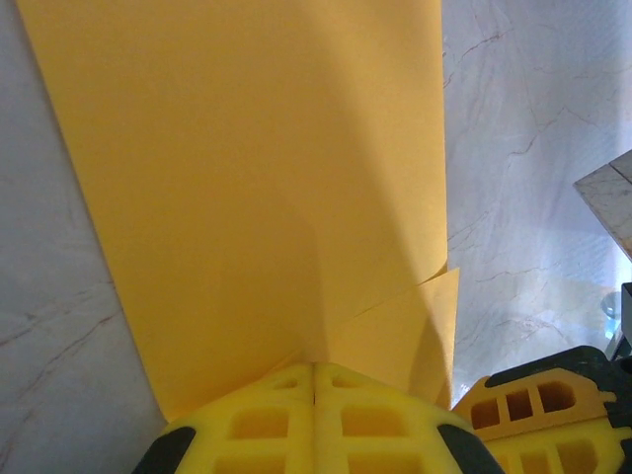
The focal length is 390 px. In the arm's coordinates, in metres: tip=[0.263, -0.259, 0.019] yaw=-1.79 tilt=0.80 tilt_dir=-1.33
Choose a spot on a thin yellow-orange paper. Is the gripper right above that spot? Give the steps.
Thin yellow-orange paper: pixel (255, 142)
Spot straight below the gripper: (306, 381)
Offset right in the picture ≈ -0.015 m
Offset up in the picture ≈ 0.055 m
Picture right, in the arm's axes = (cos(yaw), sin(yaw)) = (cos(-1.79), sin(-1.79)) = (-0.217, -0.976)
Picture up, in the arm's axes = (-sin(yaw), cos(yaw)) = (0.976, -0.217)
Move = offset right × picture right + offset up × picture up = -0.015 × (-0.217, -0.976) + 0.055 × (0.976, -0.217) = (0.057, 0.003) m
Goal = tip + move = (0.263, -0.259) + (0.057, 0.003) = (0.320, -0.256) m
Length of the move = √(0.057² + 0.003²) = 0.057 m
Lined up (within 0.02 m)? 0.057 ≥ 0.02, so no
